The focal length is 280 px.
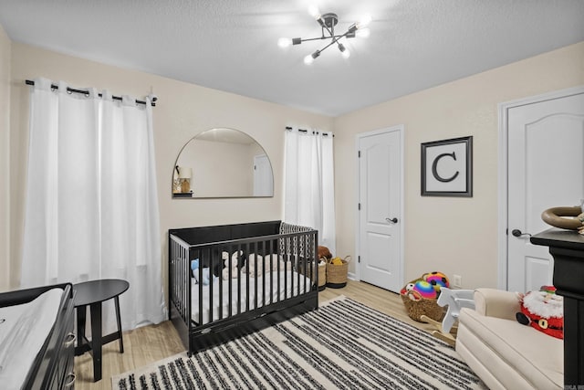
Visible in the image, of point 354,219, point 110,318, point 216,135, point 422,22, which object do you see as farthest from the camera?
point 354,219

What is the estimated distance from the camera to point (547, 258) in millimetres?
2281

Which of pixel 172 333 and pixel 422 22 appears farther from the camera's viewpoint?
pixel 172 333

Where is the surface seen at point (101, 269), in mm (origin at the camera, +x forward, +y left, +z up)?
(2383, 1641, -645)

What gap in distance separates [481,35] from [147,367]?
3.43m

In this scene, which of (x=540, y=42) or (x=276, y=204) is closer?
(x=540, y=42)

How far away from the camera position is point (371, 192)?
3.76m

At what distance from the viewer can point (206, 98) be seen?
3.06 metres

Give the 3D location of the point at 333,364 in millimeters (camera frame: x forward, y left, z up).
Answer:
(2021, -304, -1242)

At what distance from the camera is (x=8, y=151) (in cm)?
208

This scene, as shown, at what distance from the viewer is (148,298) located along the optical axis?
2.63 m

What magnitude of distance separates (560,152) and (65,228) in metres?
4.06

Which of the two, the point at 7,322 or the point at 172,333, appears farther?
the point at 172,333

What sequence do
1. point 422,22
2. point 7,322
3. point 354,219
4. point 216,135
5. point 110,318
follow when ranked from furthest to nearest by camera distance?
point 354,219
point 216,135
point 110,318
point 422,22
point 7,322

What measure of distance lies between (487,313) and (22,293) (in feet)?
9.36

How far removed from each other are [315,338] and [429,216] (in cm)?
185

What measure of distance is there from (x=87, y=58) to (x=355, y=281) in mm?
3907

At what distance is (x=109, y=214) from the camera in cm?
240

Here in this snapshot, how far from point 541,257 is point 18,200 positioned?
4.25 m

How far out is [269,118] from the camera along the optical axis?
3.59 metres

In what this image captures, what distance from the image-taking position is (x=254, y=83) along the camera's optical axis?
2.95 m

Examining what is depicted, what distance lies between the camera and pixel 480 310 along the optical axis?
1966 mm

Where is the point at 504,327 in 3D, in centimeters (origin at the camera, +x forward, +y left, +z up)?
(176, -135, -84)
